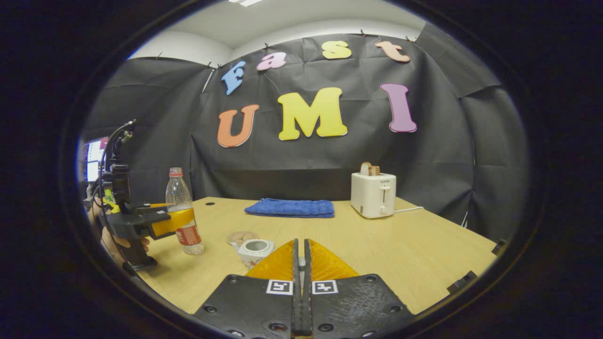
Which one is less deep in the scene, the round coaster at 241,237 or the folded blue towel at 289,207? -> The round coaster.
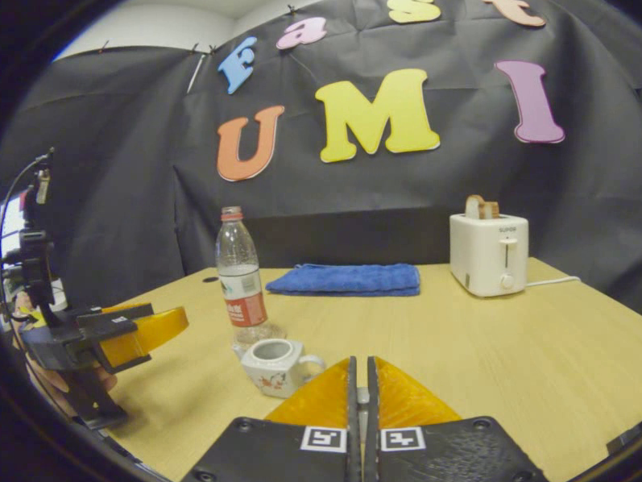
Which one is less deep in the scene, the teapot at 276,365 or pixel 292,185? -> The teapot at 276,365.
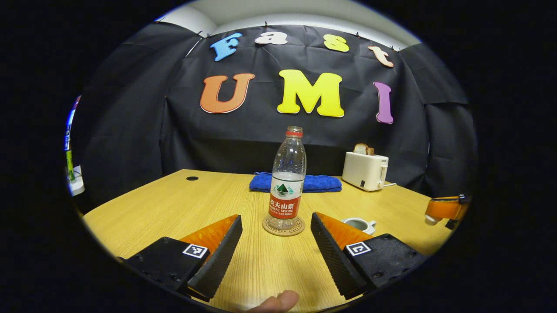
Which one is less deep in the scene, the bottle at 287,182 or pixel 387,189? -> The bottle at 287,182.
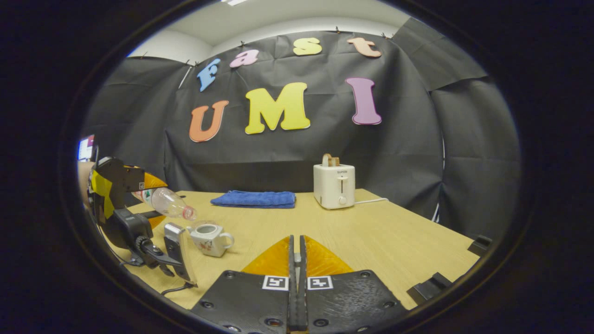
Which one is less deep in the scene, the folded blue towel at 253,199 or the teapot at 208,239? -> The teapot.
